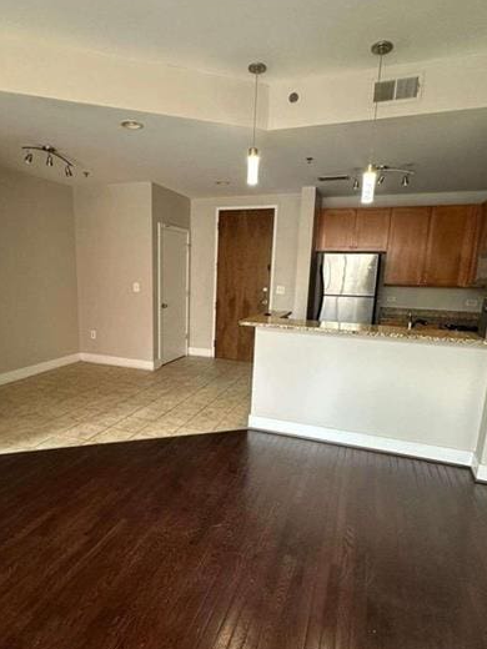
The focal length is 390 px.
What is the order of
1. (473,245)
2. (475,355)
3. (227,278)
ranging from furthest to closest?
1. (227,278)
2. (473,245)
3. (475,355)

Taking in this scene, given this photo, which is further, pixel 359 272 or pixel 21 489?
pixel 359 272

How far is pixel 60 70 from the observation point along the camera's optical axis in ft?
8.44

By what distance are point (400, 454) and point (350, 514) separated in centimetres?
104

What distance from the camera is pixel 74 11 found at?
88.4 inches

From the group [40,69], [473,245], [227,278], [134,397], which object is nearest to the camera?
[40,69]

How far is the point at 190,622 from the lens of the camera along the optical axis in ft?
5.03

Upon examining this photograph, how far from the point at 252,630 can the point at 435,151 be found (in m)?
3.73

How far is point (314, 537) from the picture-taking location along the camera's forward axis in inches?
84.0

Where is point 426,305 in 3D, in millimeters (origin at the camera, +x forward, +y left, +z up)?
(5750, -2551, 240)

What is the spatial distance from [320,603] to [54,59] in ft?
11.3

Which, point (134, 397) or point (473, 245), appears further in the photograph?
point (473, 245)

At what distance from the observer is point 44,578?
66.7 inches

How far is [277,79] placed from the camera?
299 cm

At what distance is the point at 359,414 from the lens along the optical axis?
3304 mm

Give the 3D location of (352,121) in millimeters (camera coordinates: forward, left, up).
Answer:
(2906, -750, 1409)

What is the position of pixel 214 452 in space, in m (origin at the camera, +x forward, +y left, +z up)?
(3.07, 0.25, -1.04)

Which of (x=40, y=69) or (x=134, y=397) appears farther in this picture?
(x=134, y=397)

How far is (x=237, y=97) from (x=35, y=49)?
1361mm

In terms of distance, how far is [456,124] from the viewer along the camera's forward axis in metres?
2.95

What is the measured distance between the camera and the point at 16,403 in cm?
389

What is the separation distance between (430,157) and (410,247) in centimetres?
174

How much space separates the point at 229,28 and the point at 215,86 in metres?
0.53
